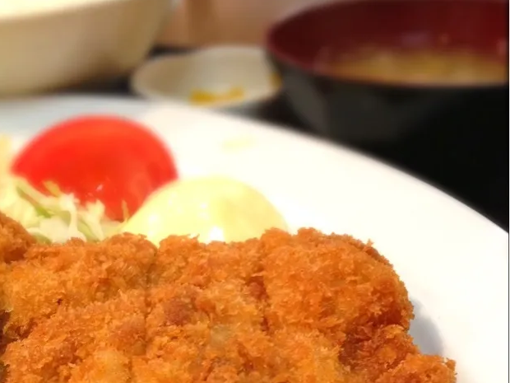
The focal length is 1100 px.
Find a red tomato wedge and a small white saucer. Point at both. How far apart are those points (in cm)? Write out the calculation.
Red tomato wedge: at (99, 162), depth ≈ 44.3 cm
Small white saucer: at (210, 79), depth ≈ 53.9 cm
Offset in the image plane ≈ 7.0 cm
Depth offset = 53.9 − 44.3 = 9.6 cm
Straight-line distance = √(offset in the image plane² + depth offset²) = √(7.0² + 9.6²) = 11.9 cm
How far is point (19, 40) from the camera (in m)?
0.469
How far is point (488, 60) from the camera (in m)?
0.480
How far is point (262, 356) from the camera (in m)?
0.319
